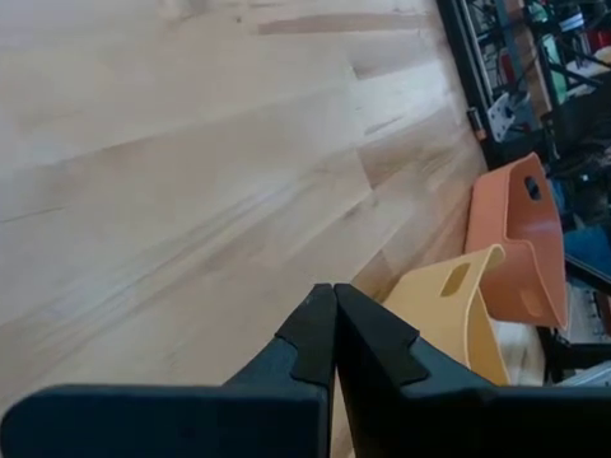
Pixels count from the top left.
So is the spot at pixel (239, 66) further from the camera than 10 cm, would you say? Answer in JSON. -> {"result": true}
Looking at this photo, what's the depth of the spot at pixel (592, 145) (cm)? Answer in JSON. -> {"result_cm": 56.1}
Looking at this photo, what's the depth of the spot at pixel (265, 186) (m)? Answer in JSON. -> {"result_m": 0.248}
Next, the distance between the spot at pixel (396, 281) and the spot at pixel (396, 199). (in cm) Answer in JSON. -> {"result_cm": 7.8}
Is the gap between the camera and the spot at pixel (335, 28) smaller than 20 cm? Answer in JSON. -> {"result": false}
